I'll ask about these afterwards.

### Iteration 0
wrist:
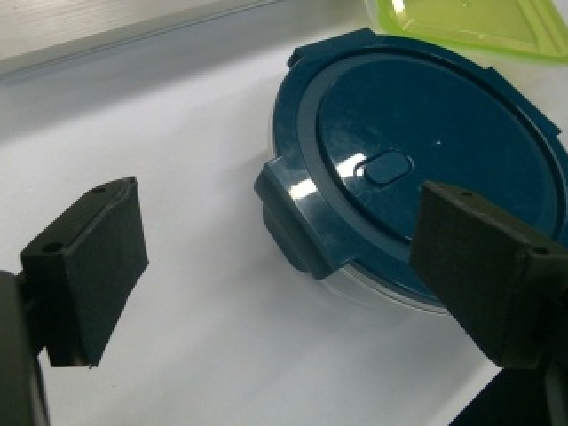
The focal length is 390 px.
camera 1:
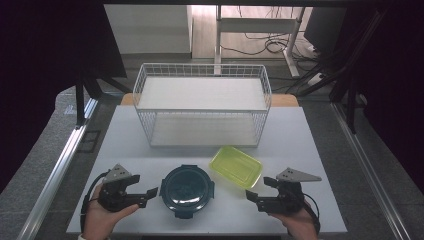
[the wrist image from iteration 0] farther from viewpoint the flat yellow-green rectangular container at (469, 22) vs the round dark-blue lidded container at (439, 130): the flat yellow-green rectangular container

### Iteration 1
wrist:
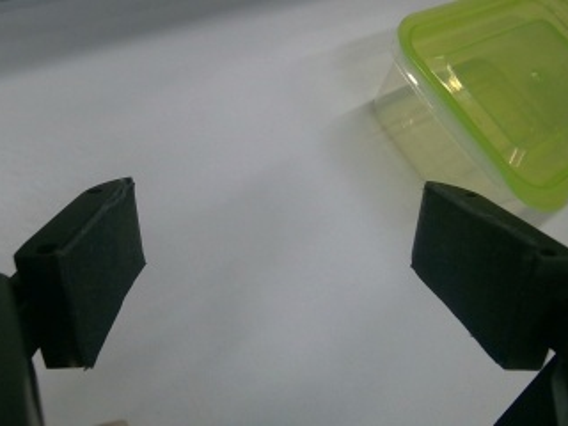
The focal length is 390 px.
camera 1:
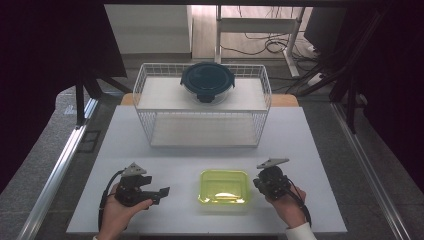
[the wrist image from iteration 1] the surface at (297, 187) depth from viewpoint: 19.3cm
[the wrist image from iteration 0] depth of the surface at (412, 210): 15.8cm
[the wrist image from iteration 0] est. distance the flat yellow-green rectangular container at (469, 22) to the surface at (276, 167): 21.7cm
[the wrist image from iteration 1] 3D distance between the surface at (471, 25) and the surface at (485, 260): 18.0cm
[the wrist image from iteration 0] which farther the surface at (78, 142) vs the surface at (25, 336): the surface at (78, 142)
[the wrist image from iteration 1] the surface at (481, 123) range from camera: 18.9cm
